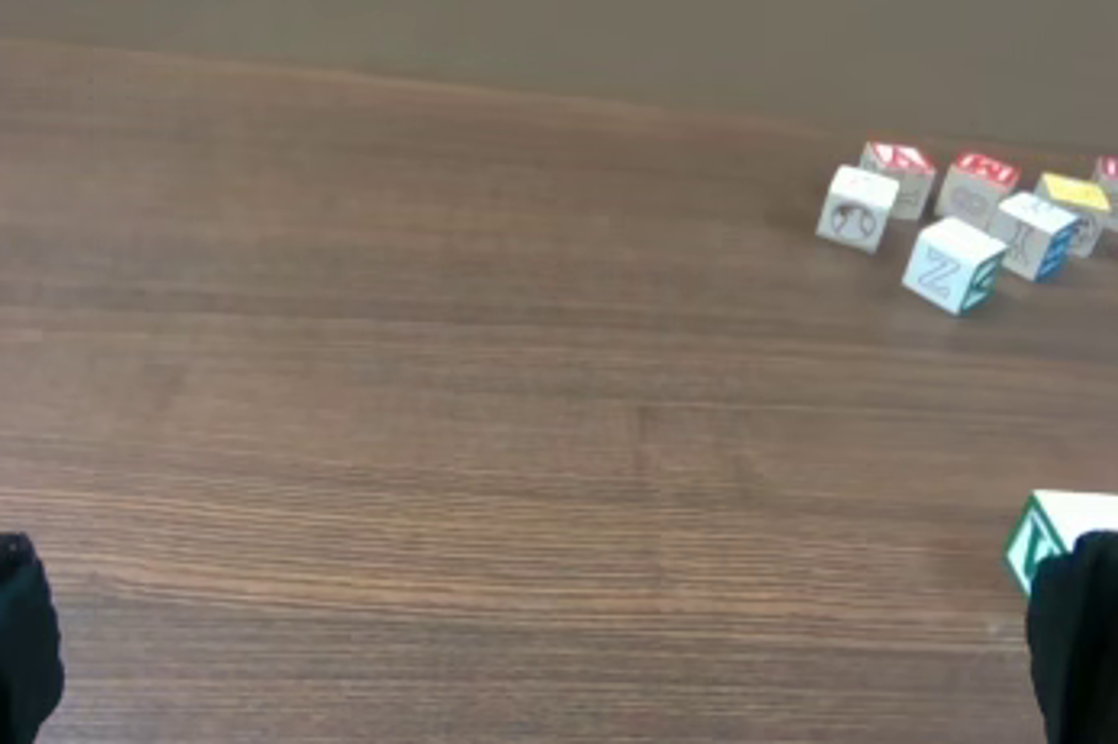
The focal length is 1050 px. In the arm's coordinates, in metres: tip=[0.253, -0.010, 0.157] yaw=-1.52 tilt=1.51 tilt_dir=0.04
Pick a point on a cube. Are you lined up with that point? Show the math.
Cube: pixel (955, 262)
Spot straight below the gripper: below the image
Gap right in the image ≈ 0.200 m
Gap up in the image ≈ 0.332 m
Image right, in the arm's axes = (cos(yaw), sin(yaw)) = (cos(-1.52), sin(-1.52)) = (0.051, -0.999)
Image up, in the arm's axes = (-sin(yaw), cos(yaw)) = (0.999, 0.051)
Move = gap right × image right + gap up × image up = 0.200 × (0.051, -0.999) + 0.332 × (0.999, 0.051) = (0.342, -0.183) m
Goal = tip + move = (0.253, -0.010) + (0.342, -0.183) = (0.595, -0.193) m
Distance to move = √(0.342² + (-0.183)²) = 0.388 m
Lined up (within 0.02 m)? 0.388 ≥ 0.02, so no
